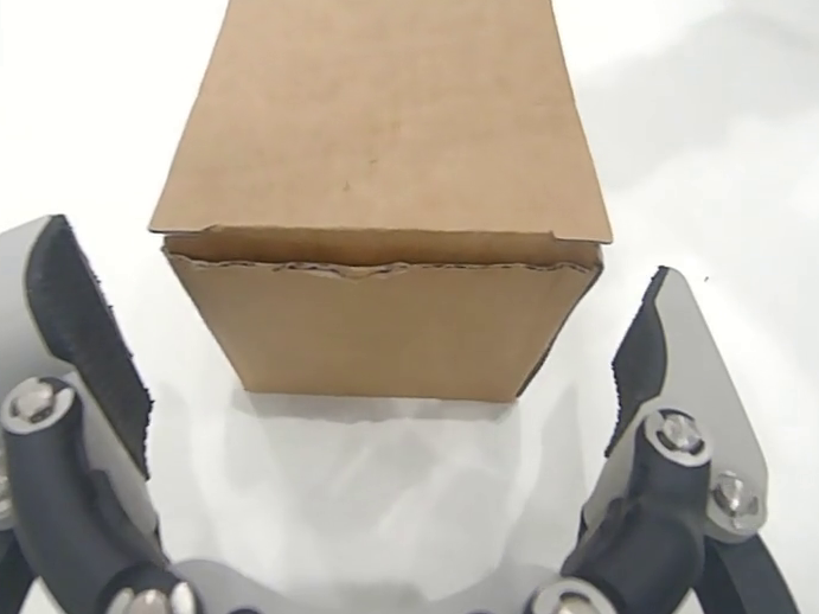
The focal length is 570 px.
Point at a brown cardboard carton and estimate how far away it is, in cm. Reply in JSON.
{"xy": [383, 212], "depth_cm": 9.8}
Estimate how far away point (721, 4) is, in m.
0.263
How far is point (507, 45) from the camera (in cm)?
12.9
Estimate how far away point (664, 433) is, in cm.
7.9
